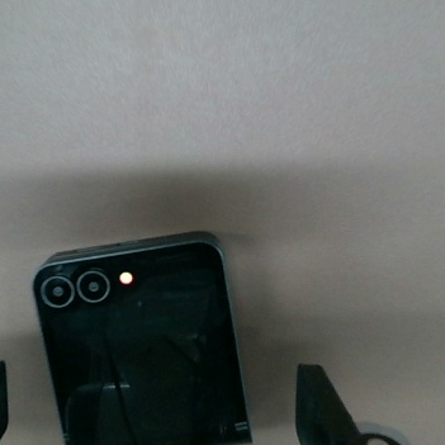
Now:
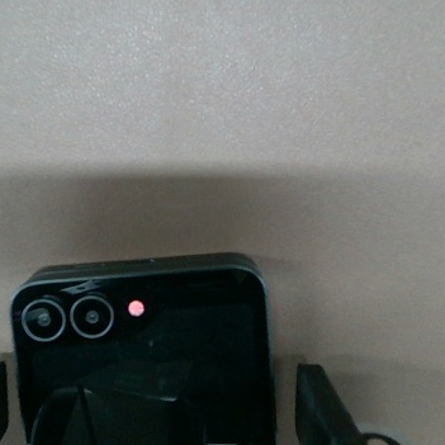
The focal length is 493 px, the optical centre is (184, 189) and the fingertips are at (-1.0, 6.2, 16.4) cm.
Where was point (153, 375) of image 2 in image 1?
[142, 328]
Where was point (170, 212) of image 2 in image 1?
[149, 202]
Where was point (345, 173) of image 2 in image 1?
[285, 163]
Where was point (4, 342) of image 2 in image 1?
[31, 311]
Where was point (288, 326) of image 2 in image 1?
[248, 285]
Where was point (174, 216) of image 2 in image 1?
[153, 205]
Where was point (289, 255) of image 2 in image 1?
[245, 230]
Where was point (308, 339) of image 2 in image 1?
[264, 294]
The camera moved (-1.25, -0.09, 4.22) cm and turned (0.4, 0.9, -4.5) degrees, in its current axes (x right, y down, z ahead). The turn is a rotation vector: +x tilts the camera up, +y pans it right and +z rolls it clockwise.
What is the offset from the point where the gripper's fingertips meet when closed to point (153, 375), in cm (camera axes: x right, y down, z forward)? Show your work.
In image 1: (142, 328)
Lens distortion: small
Corrected for the turn = (142, 328) rotated by (-0.4, -0.9, 4.5) degrees = (123, 328)
Shift in y = 328 - 375 = -47 px
Pixels from centre = 328 - 189 = 139 px
Depth = (focal length * move down - pixels from centre * move ahead) / shift = (493 * (-0.09) - 139 * 4.22) / (-47) = (-44.37 - 586.58) / (-47) = -630.95 / (-47) = 13.4 cm
Right of the camera = (x - centre x) * depth / focal length = (153 - 184) * 13.4 / 493 = -0.8 cm
Down from the camera = (y - centre y) * depth / focal length = (375 - 189) * 13.4 / 493 = 5.1 cm
Offset = (right, down, depth) - fingertips = (-0.8, 5.1, 13.4) - (-1.0, 6.2, 16.4) = (0.2, -1.1, -3.0) cm
Is that point where the fingertips would close? maybe
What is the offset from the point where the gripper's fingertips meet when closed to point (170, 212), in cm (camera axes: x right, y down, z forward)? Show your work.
In image 1: (149, 202)
Lens distortion: small
Corrected for the turn = (149, 202) rotated by (-0.4, -0.9, 4.5) degrees = (140, 202)
Shift in x = 140 - 170 = -30 px
Pixels from centre = 140 - 184 = -44 px
Depth = (focal length * move right - pixels from centre * move ahead) / shift = (493 * (-1.25) - (-44) * 4.22) / (-30) = (-616.25 - (-185.68)) / (-30) = -430.57 / (-30) = 14.4 cm
Right of the camera = (x - centre x) * depth / focal length = (170 - 184) * 14.4 / 493 = -0.4 cm
Down from the camera = (y - centre y) * depth / focal length = (212 - 189) * 14.4 / 493 = 0.7 cm
Offset = (right, down, depth) - fingertips = (-0.4, 0.7, 14.4) - (-1.0, 6.2, 16.4) = (0.6, -5.5, -2.0) cm
Is that point where the fingertips would close? no
